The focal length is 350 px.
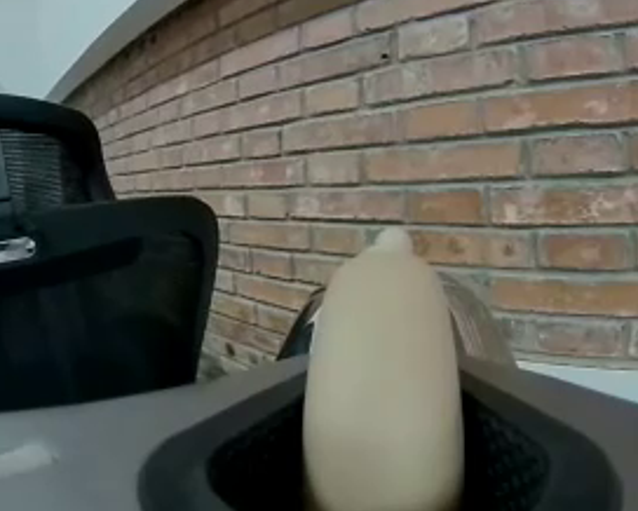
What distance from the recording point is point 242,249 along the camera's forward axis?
779mm

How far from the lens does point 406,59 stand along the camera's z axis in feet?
1.45

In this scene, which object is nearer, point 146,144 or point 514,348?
point 514,348

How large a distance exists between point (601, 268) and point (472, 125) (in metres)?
0.25

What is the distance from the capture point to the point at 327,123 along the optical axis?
1.833 feet

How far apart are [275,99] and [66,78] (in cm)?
106.3

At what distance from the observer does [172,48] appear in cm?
82.9

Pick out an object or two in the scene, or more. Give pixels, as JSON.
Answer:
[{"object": "handle", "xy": [381, 402]}]

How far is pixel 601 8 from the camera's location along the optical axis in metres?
0.26

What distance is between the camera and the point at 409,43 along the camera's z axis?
17.01 inches

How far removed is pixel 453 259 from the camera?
1.556ft

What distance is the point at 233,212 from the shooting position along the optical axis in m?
0.77

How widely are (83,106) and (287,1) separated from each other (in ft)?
4.23

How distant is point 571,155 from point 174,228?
0.47 meters

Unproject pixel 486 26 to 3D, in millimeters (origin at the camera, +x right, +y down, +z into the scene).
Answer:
(208, -289, 357)

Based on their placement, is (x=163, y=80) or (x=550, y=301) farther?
(x=163, y=80)

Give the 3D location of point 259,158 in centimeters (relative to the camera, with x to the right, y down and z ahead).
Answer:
(-12.1, -18.6, 68.5)

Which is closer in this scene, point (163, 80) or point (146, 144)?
point (163, 80)
